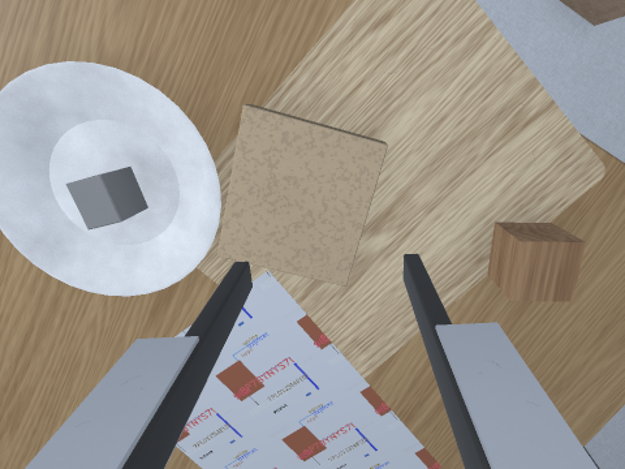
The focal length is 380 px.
What tool-frame translation puts the tip on the sheet of paper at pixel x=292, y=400? Answer in a sentence. The hand-frame displacement from the fingertips to the sheet of paper is 4.8 cm left, 22.5 cm down and 17.1 cm forward.
How far does the hand have to reach forward to get level with the plate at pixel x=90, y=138? Answer in a sentence. To be level with the plate, the gripper must still advance 17.1 cm.
Say whether the arm needs to shift left or right to align with the block at pixel x=535, y=261. Answer in a sentence. To grasp the block at pixel x=535, y=261, the jaws have to slide right.
Is the box at pixel x=298, y=194 positioned to the left or right of the gripper in this frame? Answer in a sentence. The box at pixel x=298, y=194 is positioned to the gripper's left.
From the end effector's own viewpoint, up or down to point at the spot at x=371, y=293? Answer in a sentence. To be aimed dead at the spot at x=371, y=293, I should move in my camera view down.
How far laterally do the gripper fingers have to travel to be aligned with the plate? Answer in a sentence. The arm's lateral step to align the jaws with the plate is 19.2 cm left.
Which is in closer range of the fingertips, the block at pixel x=108, y=197 or the spot at x=34, y=255? Answer in a sentence. In the comparison of the block at pixel x=108, y=197 and the spot at x=34, y=255, the gripper's nearest is the block at pixel x=108, y=197.
how much do we shift the wrist sideways to center the fingers on the spot at x=371, y=293
Answer in a sentence. The left/right gap between the gripper fingers and the spot at x=371, y=293 measures 3.2 cm right.
